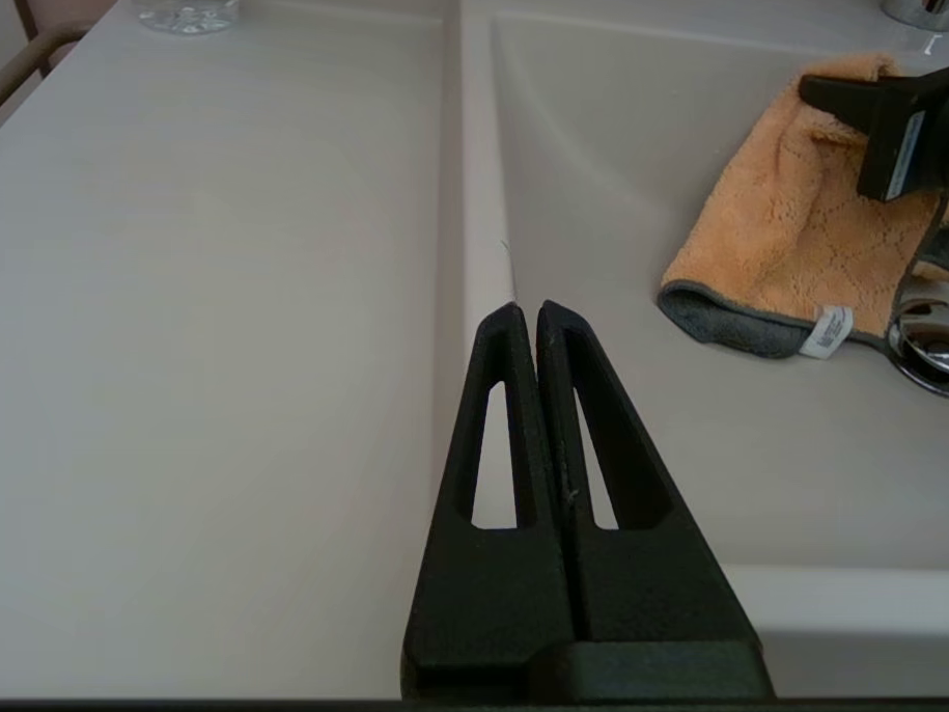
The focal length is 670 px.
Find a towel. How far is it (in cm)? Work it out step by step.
Location: (799, 247)
Edges: (716, 185), (891, 312)
Apparent size = √((891 - 716)² + (312 - 185)²) = 216 px
Physical size ≈ 12.3 cm
Distance = focal length × physical size / apparent size = 670 × 12.3 / 216 = 38.2 cm
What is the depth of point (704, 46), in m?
0.379
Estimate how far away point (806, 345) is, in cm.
37.6
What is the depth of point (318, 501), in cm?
22.1
